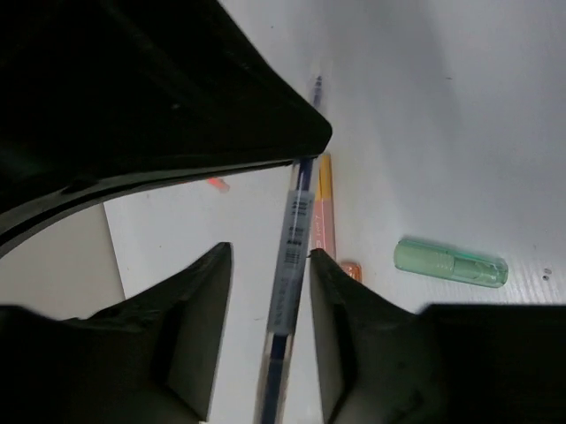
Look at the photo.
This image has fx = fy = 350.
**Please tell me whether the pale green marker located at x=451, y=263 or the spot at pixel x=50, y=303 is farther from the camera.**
The farther one is the spot at pixel x=50, y=303.

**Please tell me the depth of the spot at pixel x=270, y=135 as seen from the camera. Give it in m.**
It's about 0.103 m away.

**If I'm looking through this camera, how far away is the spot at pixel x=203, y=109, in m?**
The depth is 0.093 m.

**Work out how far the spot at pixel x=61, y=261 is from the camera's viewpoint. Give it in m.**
It's about 0.560 m away.

